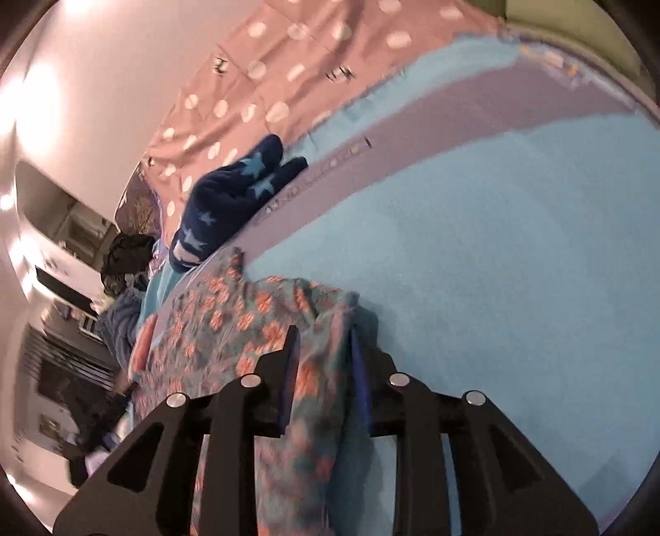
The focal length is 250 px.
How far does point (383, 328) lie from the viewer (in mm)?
125

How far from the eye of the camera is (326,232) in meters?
0.191

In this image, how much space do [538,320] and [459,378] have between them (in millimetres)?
43

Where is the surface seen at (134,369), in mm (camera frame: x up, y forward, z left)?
(-235, 431, 446)

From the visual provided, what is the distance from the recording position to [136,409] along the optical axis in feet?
0.960

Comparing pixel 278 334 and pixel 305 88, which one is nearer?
pixel 278 334

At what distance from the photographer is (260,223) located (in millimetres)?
277

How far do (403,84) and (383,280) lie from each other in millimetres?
444

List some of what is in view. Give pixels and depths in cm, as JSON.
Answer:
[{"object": "bed cover", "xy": [495, 248], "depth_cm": 10.7}, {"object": "spotted pink sheet", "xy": [256, 83], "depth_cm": 68.2}]

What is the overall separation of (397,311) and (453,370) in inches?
1.66

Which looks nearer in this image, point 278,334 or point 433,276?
point 433,276

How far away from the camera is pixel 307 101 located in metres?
0.552

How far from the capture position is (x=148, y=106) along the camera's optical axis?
0.816 metres

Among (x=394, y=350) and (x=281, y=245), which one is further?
(x=281, y=245)

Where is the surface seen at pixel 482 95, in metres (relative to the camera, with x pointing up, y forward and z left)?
(0.179, 0.180, -0.161)

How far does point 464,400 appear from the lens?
0.065 metres

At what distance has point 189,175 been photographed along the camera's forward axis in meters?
0.870

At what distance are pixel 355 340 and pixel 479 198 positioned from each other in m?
0.106
